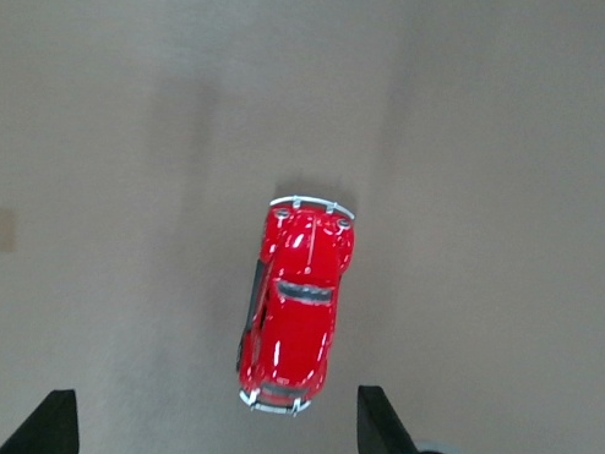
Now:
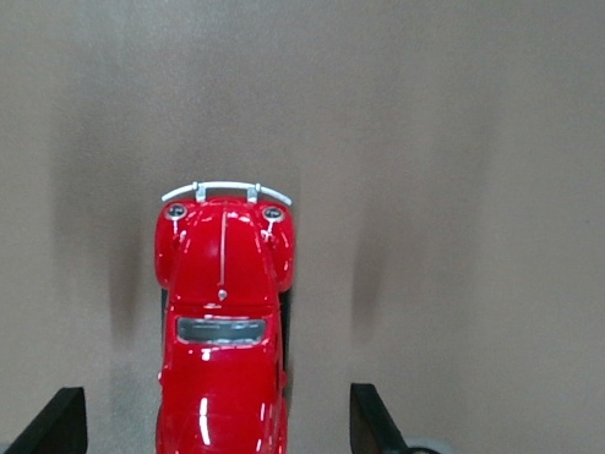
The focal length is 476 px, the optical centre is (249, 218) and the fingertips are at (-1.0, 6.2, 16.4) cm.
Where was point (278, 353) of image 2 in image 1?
[334, 313]
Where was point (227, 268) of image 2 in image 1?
[313, 255]
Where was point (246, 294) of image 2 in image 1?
[322, 273]
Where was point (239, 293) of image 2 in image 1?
[317, 272]
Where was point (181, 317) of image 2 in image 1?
[279, 282]
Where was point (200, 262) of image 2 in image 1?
[295, 249]
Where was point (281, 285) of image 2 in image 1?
[342, 270]
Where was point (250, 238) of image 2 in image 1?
[329, 237]
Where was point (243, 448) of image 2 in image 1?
[300, 373]
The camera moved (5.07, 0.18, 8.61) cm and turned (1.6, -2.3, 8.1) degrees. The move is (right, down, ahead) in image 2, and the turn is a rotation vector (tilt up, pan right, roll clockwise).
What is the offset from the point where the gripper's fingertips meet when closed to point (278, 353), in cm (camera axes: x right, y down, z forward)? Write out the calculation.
Same point in image 1: (334, 313)
Lens distortion: small
With the camera's turn undone = (334, 313) rotated by (-1.6, 2.3, -8.1) degrees = (368, 313)
Shift in x = 368 - 278 = 90 px
Pixels from centre = 368 - 249 = 119 px
Depth = (focal length * move right - pixels from centre * move ahead) / shift = (476 * 5.07 - 119 * 8.61) / 90 = (2413.32 - 1024.59) / 90 = 1388.73 / 90 = 15.4 cm
Right of the camera = (x - centre x) * depth / focal length = (278 - 249) * 15.4 / 476 = 0.9 cm
Down from the camera = (y - centre y) * depth / focal length = (353 - 218) * 15.4 / 476 = 4.4 cm
From the fingertips = (right, down, depth) - fingertips = (0.9, 4.4, 15.4) - (-1.0, 6.2, 16.4) = (1.9, -1.8, -1.0) cm
Between the fingers? no
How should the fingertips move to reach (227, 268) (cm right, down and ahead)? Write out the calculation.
Same point in image 1: (313, 255)
Lens distortion: small
With the camera's turn undone = (313, 255) rotated by (-1.6, 2.3, -8.1) degrees = (338, 258)
Shift in x = 338 - 227 = 111 px
Pixels from centre = 338 - 249 = 89 px
Depth = (focal length * move right - pixels from centre * move ahead) / shift = (476 * 5.07 - 89 * 8.61) / 111 = (2413.32 - 766.29) / 111 = 1647.03 / 111 = 14.8 cm
Right of the camera = (x - centre x) * depth / focal length = (227 - 249) * 14.8 / 476 = -0.7 cm
Down from the camera = (y - centre y) * depth / focal length = (268 - 218) * 14.8 / 476 = 1.6 cm
From the fingertips = (right, down, depth) - fingertips = (-0.7, 1.6, 14.8) - (-1.0, 6.2, 16.4) = (0.3, -4.6, -1.6) cm
Between the fingers? no
